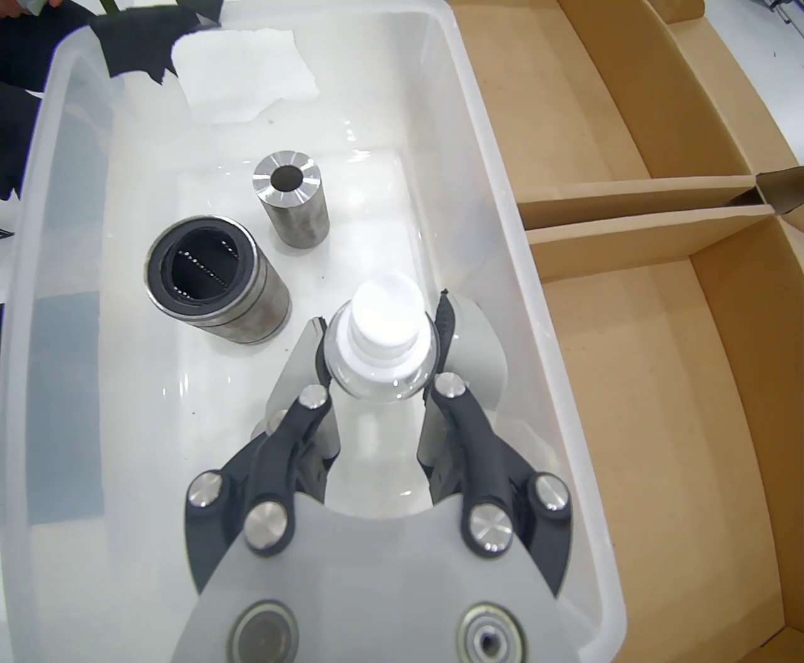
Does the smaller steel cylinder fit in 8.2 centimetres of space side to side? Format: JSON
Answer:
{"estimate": true}
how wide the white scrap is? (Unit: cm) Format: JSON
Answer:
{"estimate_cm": 4.7}
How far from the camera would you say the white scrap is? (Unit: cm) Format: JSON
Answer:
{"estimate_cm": 16.2}
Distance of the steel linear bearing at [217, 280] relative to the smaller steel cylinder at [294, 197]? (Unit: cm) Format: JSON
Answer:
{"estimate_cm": 6.7}
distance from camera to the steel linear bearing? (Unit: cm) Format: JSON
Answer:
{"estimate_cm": 17.6}
